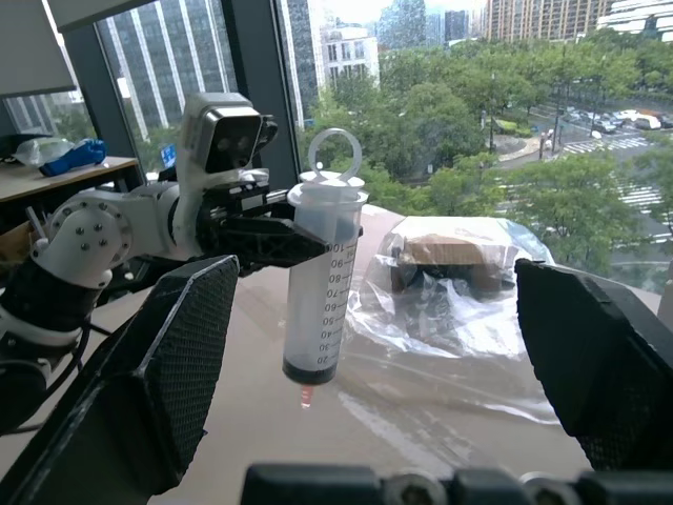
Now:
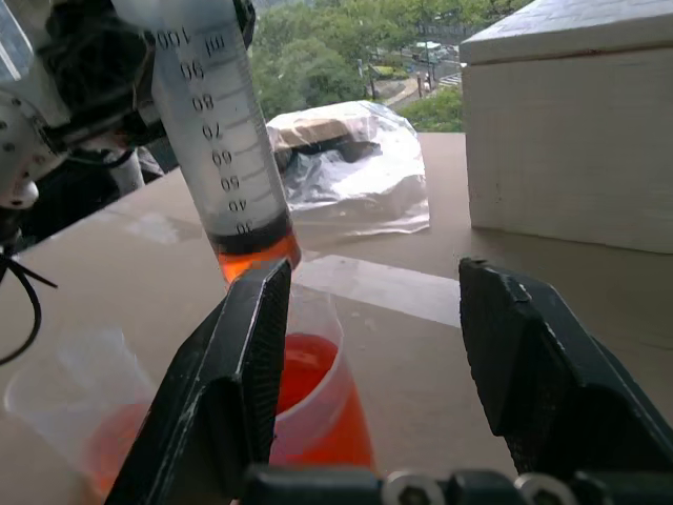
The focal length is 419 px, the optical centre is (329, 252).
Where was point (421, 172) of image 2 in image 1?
hidden
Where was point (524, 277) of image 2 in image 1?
on the gripper
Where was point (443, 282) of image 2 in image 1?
out of view
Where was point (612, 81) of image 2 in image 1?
out of view
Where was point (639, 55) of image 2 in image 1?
out of view
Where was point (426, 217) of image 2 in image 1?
hidden
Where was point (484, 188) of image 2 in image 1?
hidden
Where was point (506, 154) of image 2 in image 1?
out of view
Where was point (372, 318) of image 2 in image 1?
out of view
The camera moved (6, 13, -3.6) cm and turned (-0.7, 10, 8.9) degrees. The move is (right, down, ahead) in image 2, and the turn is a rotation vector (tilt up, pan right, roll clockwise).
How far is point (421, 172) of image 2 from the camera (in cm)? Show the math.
Match in image 1: hidden, so can't triangulate
Depth by eye ≈ 50.9 cm
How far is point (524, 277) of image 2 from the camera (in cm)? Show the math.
Match in image 1: it moves with the camera, so can't triangulate
Depth by eye ≈ 8.1 cm
